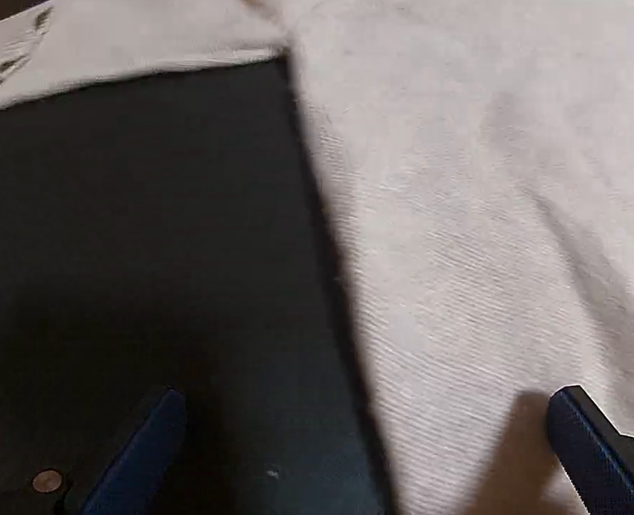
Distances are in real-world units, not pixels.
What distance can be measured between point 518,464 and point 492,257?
0.066 metres

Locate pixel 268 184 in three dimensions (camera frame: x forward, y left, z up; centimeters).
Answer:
(16.0, 1.8, 2.7)

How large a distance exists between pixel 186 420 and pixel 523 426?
0.094 meters

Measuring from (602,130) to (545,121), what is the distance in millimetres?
32

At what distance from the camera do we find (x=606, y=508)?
0.214 feet

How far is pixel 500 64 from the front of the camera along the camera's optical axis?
0.615 ft

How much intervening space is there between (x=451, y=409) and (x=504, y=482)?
27mm

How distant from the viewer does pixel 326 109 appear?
16.9cm

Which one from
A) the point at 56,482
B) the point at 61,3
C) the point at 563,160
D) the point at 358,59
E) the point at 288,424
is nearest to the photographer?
the point at 56,482

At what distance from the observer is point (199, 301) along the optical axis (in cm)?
13.8

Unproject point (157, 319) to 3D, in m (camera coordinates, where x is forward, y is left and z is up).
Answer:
(0.134, 0.052, -0.020)

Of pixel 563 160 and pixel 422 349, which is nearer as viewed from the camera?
pixel 422 349

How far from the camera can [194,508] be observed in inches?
4.14

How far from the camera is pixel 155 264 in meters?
0.144

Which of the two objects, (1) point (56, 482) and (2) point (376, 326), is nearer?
(1) point (56, 482)

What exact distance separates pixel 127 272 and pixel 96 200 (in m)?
0.040

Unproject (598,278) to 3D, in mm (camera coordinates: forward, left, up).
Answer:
(127, -96, -7)

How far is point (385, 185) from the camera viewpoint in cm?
14.9

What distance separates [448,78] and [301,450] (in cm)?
16.5

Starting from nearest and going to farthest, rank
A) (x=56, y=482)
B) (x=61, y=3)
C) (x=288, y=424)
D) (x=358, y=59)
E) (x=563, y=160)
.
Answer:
1. (x=56, y=482)
2. (x=288, y=424)
3. (x=563, y=160)
4. (x=358, y=59)
5. (x=61, y=3)

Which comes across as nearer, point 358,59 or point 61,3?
point 358,59

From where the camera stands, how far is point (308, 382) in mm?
124

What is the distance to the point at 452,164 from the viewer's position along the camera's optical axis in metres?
0.154
